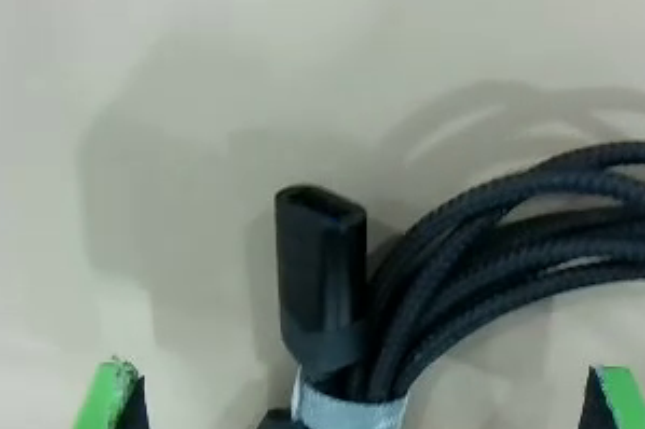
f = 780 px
- How far should the jaws open to grab the black socket? [mm]
- 16 millimeters
- Roughly how long would you say the black socket is? [mm]
- 37 millimeters
- how far the black socket at (316, 253) from the grey strap at (348, 417)
[mm]
- 36 millimeters
